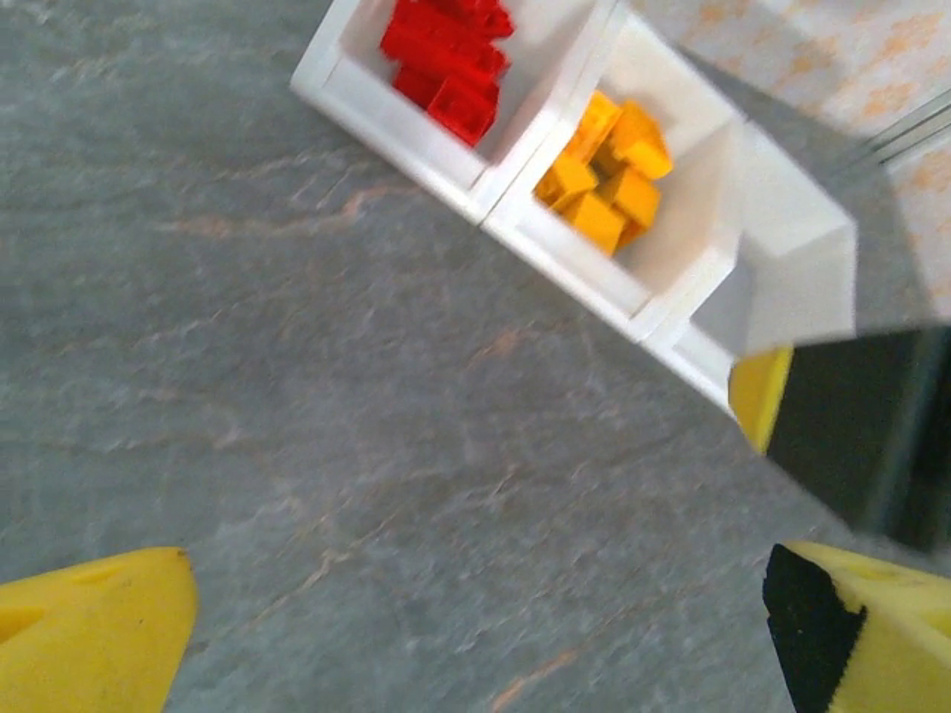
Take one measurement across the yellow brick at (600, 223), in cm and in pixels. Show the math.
Real size ≈ 3.6 cm
Edge pixels: (573, 201), (618, 238)
Size in the image = √((618 - 573)² + (238 - 201)²) = 58 px
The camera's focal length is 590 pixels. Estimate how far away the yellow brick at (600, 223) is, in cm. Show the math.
Distance = focal length × real size / size in the image = 590 × 3.6 / 58 = 36.6 cm
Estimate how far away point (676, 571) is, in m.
0.343
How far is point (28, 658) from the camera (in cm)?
6.3
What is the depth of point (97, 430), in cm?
22.6
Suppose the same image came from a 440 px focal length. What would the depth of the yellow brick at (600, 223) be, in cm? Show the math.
Distance = focal length × real size / size in the image = 440 × 3.6 / 58 = 27.3 cm
